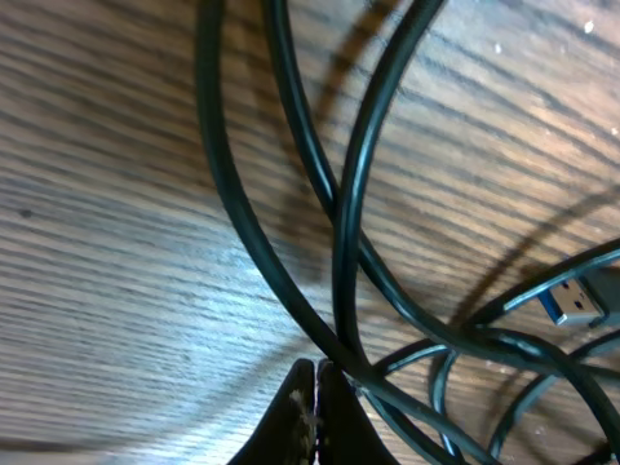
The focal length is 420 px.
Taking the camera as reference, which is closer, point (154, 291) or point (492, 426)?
point (154, 291)

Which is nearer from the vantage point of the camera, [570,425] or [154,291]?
[154,291]

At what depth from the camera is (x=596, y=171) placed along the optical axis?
10.2cm

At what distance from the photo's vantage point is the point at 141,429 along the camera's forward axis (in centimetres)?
13.3

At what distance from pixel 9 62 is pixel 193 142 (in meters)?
0.037

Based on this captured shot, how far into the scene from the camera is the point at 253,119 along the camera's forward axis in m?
0.090

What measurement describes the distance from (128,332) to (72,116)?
0.058 m

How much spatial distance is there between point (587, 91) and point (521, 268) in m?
0.047

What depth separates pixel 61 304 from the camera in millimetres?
109

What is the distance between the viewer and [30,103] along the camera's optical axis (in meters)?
0.086

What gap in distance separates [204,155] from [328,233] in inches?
1.36

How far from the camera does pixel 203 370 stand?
0.403ft

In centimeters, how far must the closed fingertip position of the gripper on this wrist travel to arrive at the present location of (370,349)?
3.3

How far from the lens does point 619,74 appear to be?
0.091 meters

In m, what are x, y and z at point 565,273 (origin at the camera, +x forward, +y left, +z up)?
(0.113, -0.071, -0.011)

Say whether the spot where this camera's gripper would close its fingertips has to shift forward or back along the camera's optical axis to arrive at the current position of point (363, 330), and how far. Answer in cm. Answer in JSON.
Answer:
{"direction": "forward", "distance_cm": 2.5}

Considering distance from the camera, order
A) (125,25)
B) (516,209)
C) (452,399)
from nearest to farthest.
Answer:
(125,25)
(516,209)
(452,399)

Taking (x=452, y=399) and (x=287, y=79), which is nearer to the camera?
(x=287, y=79)

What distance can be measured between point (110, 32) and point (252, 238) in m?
0.049

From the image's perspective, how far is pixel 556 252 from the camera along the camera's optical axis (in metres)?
0.113

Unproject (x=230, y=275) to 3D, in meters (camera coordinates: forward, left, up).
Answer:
(0.108, 0.020, -0.011)

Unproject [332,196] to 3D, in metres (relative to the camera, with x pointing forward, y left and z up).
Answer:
(0.095, -0.005, 0.008)

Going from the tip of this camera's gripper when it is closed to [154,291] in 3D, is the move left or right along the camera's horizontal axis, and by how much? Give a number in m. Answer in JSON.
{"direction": "left", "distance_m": 0.042}

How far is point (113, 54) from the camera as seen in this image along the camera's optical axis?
82 mm

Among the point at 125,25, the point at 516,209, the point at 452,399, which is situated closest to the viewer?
the point at 125,25

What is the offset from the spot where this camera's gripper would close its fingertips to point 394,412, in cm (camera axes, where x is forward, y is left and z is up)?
(2.5, -2.3, -1.8)

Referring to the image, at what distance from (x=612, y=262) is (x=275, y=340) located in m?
0.098
